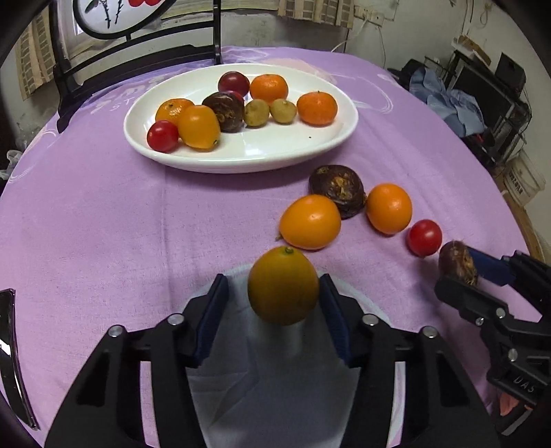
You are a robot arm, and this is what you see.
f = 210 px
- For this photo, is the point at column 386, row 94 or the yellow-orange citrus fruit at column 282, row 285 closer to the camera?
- The yellow-orange citrus fruit at column 282, row 285.
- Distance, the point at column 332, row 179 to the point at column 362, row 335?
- ~4 in.
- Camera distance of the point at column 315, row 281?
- ~4 in.
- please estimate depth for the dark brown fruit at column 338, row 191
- ~6 in.
